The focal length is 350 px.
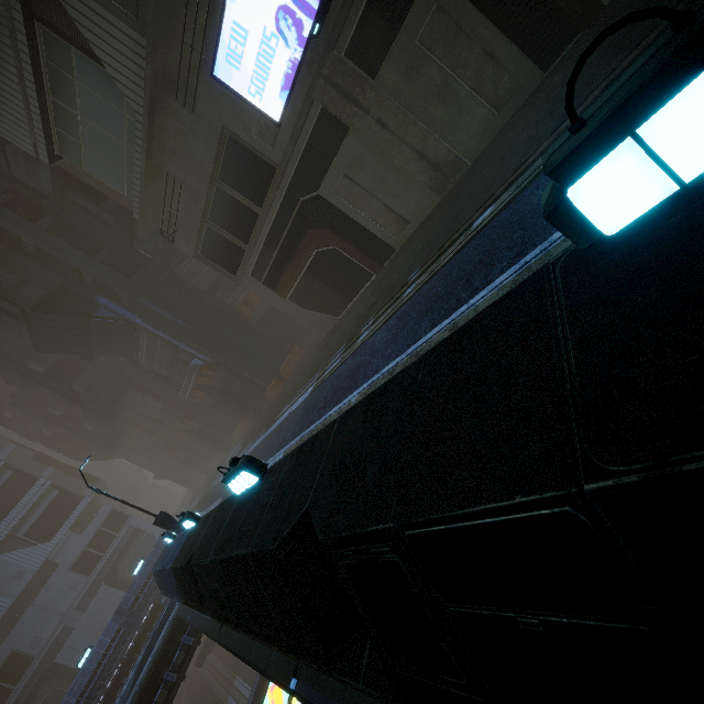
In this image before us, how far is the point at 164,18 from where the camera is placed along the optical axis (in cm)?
1250

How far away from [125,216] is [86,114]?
7840mm

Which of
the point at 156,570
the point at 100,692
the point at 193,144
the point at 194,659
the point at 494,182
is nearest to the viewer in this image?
the point at 494,182

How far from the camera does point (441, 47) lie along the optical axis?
10875 millimetres

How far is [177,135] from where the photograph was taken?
15414 mm

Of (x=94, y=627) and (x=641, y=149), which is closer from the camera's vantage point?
(x=641, y=149)

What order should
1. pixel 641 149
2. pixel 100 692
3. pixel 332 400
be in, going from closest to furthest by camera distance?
pixel 641 149, pixel 332 400, pixel 100 692

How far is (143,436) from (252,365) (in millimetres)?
30049

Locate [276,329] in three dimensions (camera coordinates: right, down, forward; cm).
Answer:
(-620, -186, 2897)

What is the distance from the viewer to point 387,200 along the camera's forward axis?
1488 centimetres

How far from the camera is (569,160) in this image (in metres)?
1.29

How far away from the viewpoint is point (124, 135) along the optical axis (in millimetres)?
16812

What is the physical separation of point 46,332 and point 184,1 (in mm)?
23508

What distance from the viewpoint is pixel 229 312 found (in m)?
27.2

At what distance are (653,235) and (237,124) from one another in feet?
55.1

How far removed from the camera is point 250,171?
15883 millimetres

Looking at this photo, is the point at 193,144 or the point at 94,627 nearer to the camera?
the point at 193,144

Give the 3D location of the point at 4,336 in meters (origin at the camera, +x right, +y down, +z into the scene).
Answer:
(-32.01, -1.47, 32.47)

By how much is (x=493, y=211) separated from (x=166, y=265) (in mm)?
24922

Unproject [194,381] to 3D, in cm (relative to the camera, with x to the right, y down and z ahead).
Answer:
(-1293, 239, 2884)

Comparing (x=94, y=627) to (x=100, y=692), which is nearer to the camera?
(x=100, y=692)

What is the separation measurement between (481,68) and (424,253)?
578 cm

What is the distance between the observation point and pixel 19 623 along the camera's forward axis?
40.5 meters
